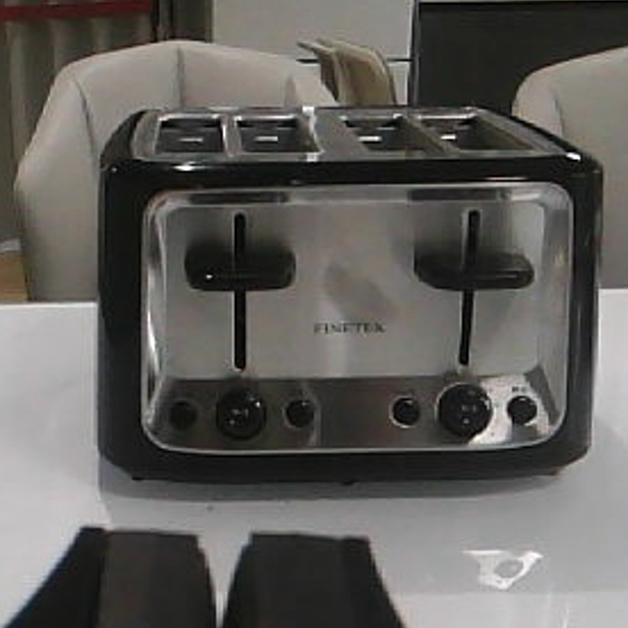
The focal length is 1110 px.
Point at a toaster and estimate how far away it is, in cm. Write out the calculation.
Position in the image: (346, 294)
Edge pixels: (98, 294), (595, 294)
Span in the image = 595 - 98 = 497 px
Physical span ~ 25.3 cm
Distance = focal length * physical span / span in the image = 1110 * 25.3 / 497 = 56.5 cm
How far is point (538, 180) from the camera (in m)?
0.550
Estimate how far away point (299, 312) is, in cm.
56.6
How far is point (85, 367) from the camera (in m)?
0.787
